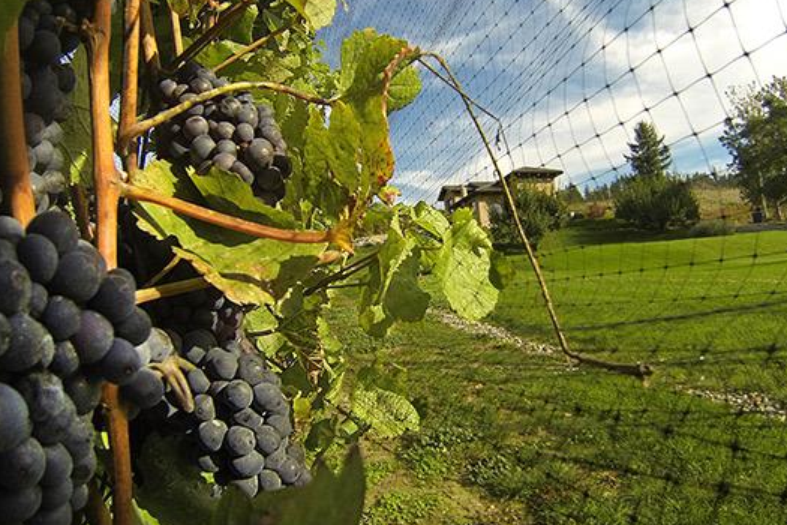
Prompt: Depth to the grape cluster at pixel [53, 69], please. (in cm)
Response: It's 52.5 centimetres away.

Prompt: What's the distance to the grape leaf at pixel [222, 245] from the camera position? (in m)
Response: That's 0.573 metres.

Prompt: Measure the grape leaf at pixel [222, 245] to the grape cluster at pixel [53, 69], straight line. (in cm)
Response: approx 12.1 centimetres

